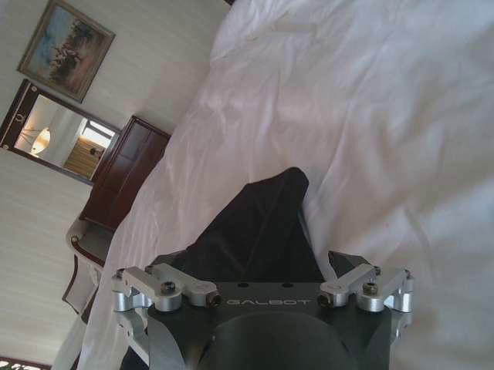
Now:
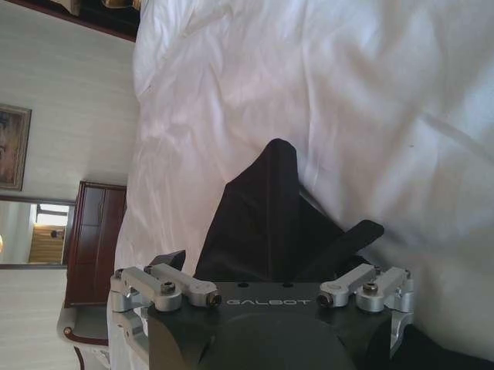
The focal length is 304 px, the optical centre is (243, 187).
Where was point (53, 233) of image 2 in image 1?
[92, 150]
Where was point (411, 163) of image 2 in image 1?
[381, 237]
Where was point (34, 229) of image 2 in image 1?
[78, 139]
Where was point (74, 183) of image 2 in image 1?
[127, 114]
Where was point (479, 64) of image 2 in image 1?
[456, 189]
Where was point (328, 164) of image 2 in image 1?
[328, 207]
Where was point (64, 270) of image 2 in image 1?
[90, 187]
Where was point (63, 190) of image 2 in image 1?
[115, 116]
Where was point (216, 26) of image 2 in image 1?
[298, 39]
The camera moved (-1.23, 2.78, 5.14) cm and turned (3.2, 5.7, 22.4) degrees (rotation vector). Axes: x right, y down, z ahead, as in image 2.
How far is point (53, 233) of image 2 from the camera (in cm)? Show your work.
In image 1: (92, 150)
Lens distortion: small
Without the rotation = (92, 150) rotated by (-3.2, -5.7, -22.4) degrees = (53, 235)
Parallax in y = 235 - 233 = 2 px, too small to triangulate
Depth by eye ≈ 297.2 cm
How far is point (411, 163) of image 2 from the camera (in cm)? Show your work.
In image 1: (381, 237)
Lens distortion: small
Without the rotation = (381, 237) rotated by (-3.2, -5.7, -22.4) degrees = (359, 203)
Parallax in x = 359 - 411 = -52 px
Pixels from centre = 359 - 243 = 116 px
Depth = (focal length · move right - pixels from centre · move ahead) / parallax = (304 · (-1.23) - 116 · 5.14) / (-52) = (-373.92 - 596.24) / (-52) = -970.16 / (-52) = 18.7 cm
